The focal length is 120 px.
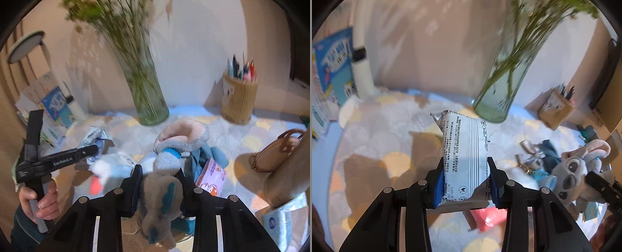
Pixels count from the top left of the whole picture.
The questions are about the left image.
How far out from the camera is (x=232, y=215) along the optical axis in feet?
0.15

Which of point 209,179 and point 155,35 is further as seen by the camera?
point 155,35

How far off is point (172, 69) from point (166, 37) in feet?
0.31

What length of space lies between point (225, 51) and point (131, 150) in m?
0.35

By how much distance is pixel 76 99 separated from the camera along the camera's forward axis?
445mm

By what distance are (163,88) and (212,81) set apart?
0.481 feet

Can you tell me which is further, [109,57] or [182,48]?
[109,57]

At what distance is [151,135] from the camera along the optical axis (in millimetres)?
293

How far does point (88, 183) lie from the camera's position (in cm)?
23.3

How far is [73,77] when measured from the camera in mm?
357

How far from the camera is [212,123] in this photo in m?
0.27

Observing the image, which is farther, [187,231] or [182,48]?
[182,48]

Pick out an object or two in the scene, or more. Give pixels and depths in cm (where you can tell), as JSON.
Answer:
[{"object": "wooden pen holder", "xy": [239, 96], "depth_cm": 20.7}, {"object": "grey-and-blue plush toy", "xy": [164, 186]}]

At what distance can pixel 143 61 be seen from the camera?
231 mm

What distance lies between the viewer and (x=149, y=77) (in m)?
0.26

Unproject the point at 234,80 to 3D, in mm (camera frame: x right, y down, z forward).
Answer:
(168, -120, 193)

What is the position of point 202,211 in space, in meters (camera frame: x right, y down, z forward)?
(0.027, 0.043, 0.055)

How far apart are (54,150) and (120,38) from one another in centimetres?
49.9
